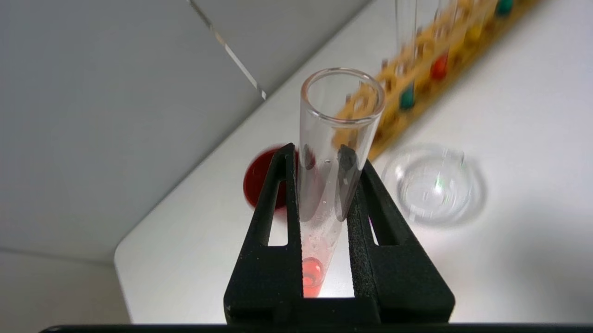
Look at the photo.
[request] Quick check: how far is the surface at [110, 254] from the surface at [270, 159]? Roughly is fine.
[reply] Around 383 millimetres.
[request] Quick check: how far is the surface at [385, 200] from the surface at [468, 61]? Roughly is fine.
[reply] Around 382 millimetres.
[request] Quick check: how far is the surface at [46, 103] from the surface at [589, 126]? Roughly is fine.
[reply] Around 596 millimetres.
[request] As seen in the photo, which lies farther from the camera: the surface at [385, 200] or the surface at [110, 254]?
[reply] The surface at [110, 254] is farther.
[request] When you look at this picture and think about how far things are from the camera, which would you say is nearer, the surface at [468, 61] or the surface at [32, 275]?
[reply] The surface at [468, 61] is nearer.
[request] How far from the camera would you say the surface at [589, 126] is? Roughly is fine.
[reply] 312 millimetres.
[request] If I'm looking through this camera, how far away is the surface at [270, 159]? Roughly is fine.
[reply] Estimated at 361 millimetres.
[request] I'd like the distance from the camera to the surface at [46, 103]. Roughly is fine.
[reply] It's about 338 millimetres away.
